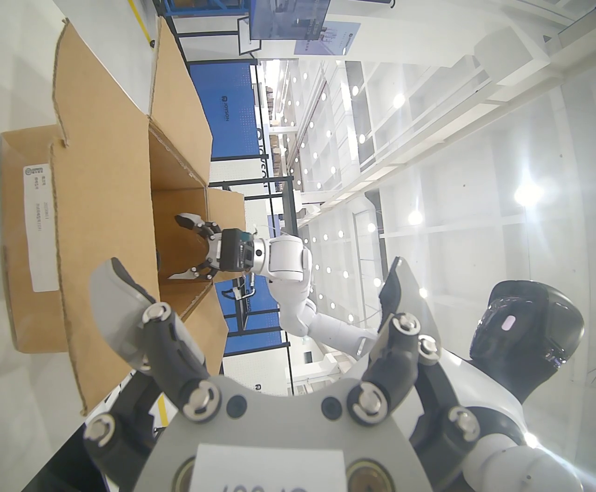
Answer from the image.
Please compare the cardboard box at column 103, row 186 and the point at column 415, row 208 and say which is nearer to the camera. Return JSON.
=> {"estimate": "cardboard box at column 103, row 186"}
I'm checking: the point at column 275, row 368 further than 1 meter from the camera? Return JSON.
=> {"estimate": true}
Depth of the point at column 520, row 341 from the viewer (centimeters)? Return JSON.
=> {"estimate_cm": 42.4}
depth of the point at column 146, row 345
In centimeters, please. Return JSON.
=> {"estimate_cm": 7.4}
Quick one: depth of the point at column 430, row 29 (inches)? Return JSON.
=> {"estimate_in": 96.8}
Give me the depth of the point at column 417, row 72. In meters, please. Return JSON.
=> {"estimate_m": 3.678}
